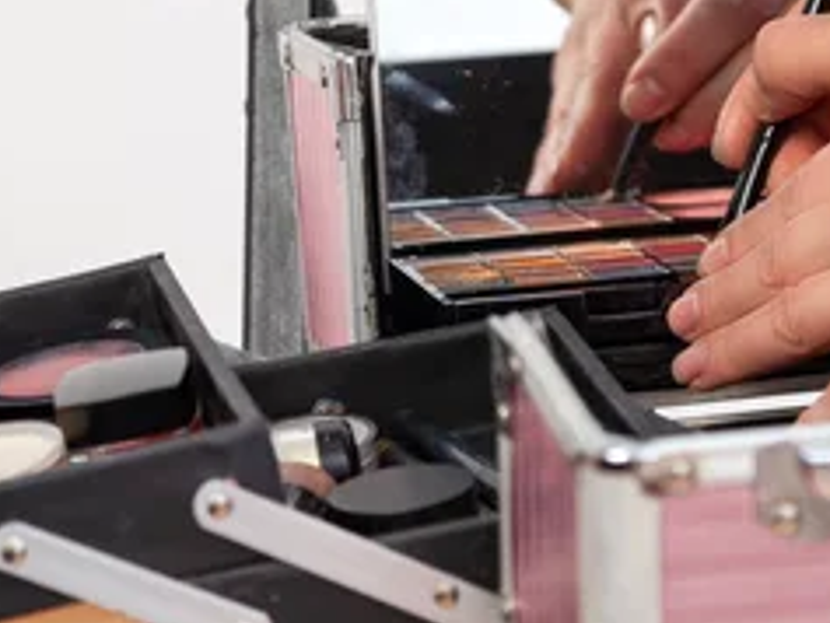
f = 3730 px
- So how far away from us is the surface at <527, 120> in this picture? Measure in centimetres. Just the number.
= 117.8
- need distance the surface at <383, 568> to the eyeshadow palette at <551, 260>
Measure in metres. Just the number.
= 0.251
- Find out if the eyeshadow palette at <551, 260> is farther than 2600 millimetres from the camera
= no
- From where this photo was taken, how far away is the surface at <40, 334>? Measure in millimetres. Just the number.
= 1040
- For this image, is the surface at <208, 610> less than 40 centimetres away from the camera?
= no
